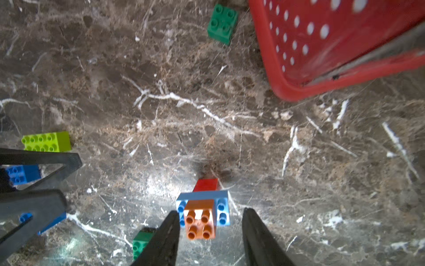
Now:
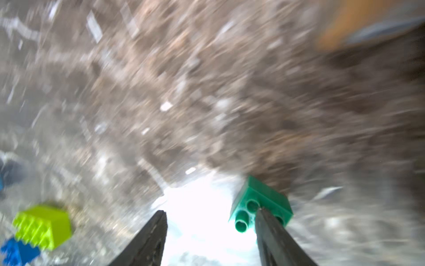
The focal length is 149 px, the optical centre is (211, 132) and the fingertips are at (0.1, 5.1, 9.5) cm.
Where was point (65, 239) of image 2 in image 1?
[67, 149]
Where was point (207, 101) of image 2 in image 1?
[162, 31]
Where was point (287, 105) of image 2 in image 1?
[200, 28]
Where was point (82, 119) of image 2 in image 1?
[77, 58]
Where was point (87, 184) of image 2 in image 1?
[83, 104]
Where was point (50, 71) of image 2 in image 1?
[49, 27]
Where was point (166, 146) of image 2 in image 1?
[139, 63]
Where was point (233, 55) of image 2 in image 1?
[173, 5]
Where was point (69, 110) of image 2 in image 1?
[67, 53]
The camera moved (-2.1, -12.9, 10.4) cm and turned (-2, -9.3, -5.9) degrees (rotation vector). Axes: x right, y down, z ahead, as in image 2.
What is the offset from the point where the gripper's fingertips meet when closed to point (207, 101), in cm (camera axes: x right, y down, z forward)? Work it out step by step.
Match in image 1: (162, 31)
Lens distortion: small, but non-square pixels can throw off triangulation
Depth ≈ 12.0 cm
Right of the camera ≈ -0.3 cm
Down from the camera ≈ -2.3 cm
From the fingertips = (right, down, depth) - fingertips = (-0.3, -2.3, 12.0) - (0.1, 5.1, 9.5) = (-0.4, -7.4, 2.5) cm
If I closed now, would that point be between the fingertips? no
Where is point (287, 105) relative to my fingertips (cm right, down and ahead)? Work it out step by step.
Match in image 1: (200, 28)
Lens distortion: small, but non-square pixels can throw off triangulation
Depth ≈ 10.4 cm
Right of the camera ≈ 5.3 cm
Down from the camera ≈ -1.7 cm
From the fingertips = (right, down, depth) - fingertips = (5.3, -1.7, 10.4) - (0.1, 5.1, 9.5) = (5.2, -6.8, 0.9) cm
If I closed now, would that point be between the fingertips? no
